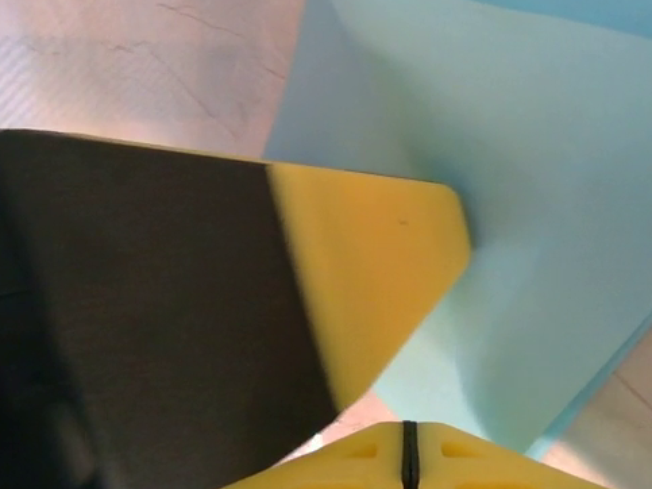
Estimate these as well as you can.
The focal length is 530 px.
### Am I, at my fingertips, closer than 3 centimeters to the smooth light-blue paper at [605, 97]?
no

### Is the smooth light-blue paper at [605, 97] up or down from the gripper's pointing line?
up

